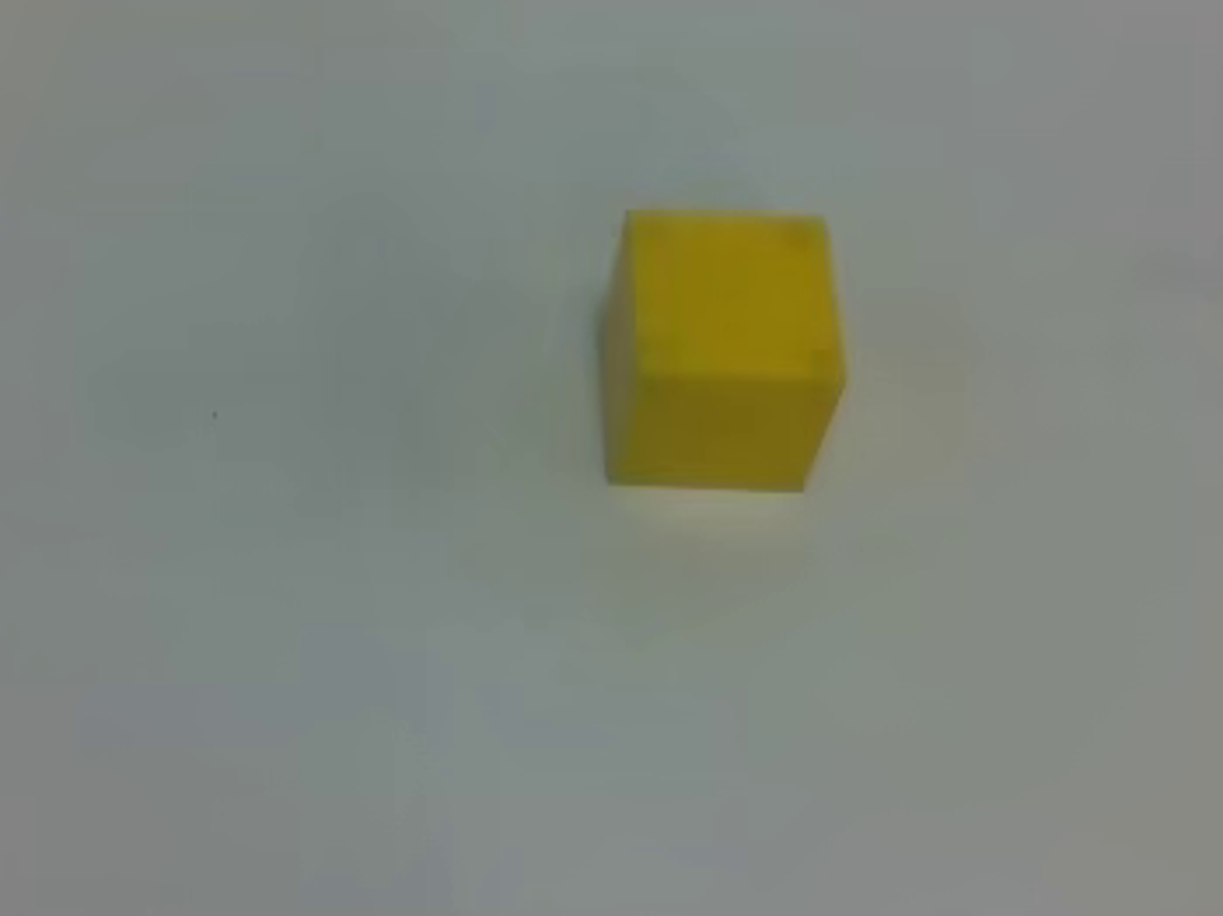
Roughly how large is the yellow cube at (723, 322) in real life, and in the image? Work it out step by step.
True size ≈ 5.4 cm
Edge pixels: (723, 215), (723, 487)
Size in the image = 487 - 215 = 272 px
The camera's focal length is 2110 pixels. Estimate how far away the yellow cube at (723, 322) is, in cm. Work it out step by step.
Depth = focal length * true size / size in the image = 2110 * 5.4 / 272 = 41.9 cm
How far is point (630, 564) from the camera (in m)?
0.410
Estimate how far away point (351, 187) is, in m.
0.464
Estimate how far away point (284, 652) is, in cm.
39.1
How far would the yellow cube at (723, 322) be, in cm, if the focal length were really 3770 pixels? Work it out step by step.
Depth = focal length * true size / size in the image = 3770 * 5.4 / 272 = 74.8 cm
